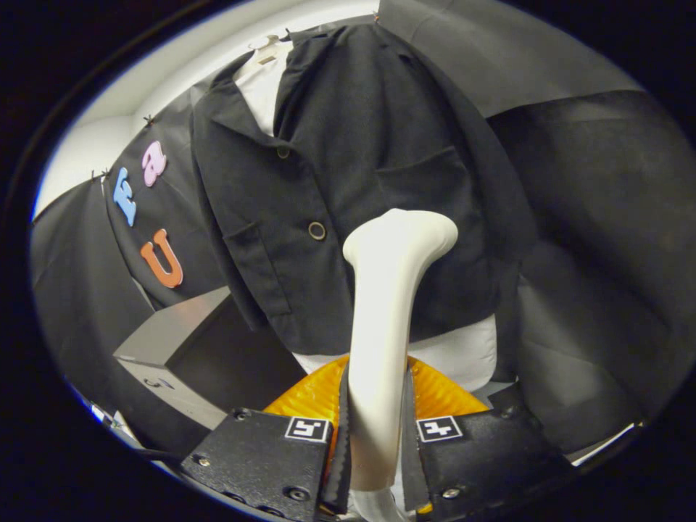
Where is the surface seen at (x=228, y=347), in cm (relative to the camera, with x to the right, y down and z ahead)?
(-25.0, 19.7, 40.0)

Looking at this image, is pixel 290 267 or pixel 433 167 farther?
pixel 290 267

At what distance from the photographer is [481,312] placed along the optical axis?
25.1cm

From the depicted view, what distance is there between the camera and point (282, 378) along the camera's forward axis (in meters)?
0.514

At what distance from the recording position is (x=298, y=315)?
13.02 inches

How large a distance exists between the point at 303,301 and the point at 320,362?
0.446 feet

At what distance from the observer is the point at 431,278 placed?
252 mm

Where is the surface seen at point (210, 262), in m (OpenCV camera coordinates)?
(-0.600, 0.002, 0.886)

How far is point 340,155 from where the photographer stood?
24.1cm

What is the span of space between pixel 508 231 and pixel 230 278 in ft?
1.508

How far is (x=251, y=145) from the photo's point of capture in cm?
26.1

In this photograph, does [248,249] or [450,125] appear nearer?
[450,125]

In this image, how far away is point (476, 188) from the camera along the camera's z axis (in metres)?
0.220

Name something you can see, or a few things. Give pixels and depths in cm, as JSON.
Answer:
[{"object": "white garment steamer", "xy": [383, 319], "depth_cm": 12.5}, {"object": "dark jacket", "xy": [358, 181], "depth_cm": 24.4}]

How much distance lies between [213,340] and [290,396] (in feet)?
1.244

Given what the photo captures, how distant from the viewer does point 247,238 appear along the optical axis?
318 mm

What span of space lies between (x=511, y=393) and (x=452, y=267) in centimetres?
112.3

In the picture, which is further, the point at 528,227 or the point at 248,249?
the point at 248,249
